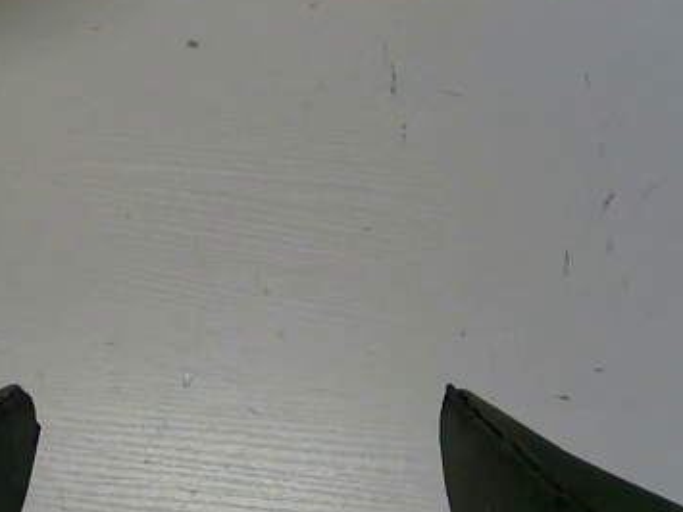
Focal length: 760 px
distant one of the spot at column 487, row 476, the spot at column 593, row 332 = the spot at column 593, row 332
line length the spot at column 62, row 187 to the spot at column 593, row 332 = 26.3 centimeters
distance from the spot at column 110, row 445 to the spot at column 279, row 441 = 7.2 centimeters
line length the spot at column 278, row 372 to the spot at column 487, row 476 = 21.8 centimeters
